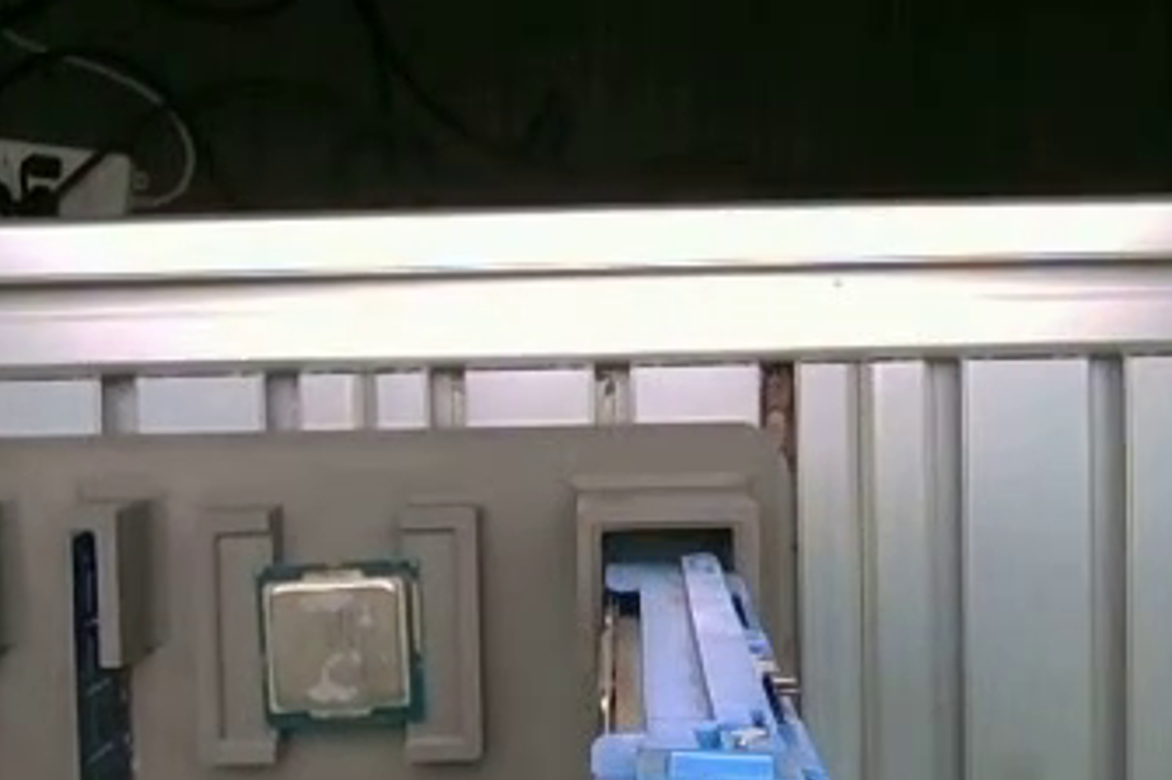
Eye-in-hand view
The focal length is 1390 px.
The real width of the processor chip is roughly 1.4 inches.
The processor chip appears at a camera distance of 12.3 inches.
